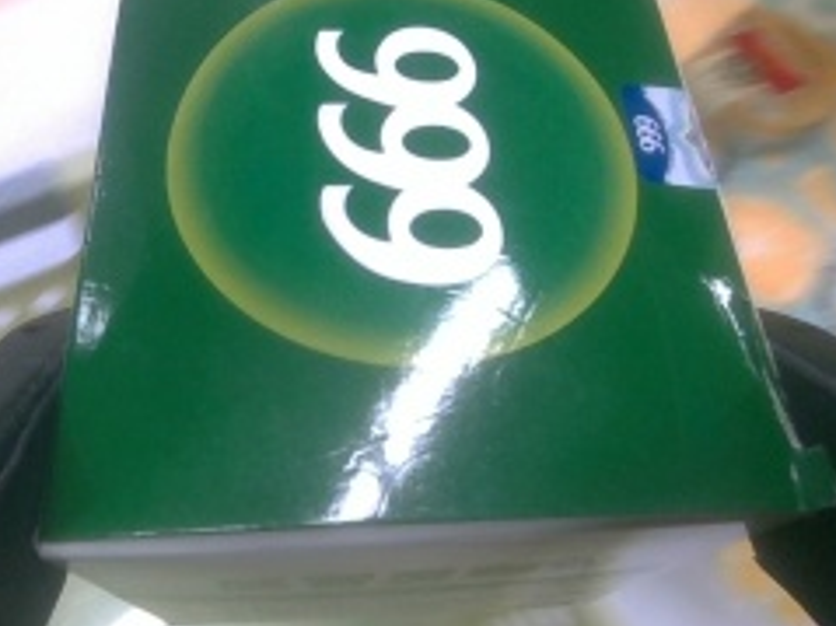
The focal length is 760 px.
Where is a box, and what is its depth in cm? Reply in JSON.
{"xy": [421, 403], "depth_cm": 6.9}
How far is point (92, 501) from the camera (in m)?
0.066
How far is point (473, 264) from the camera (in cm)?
7.5
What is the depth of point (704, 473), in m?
0.067
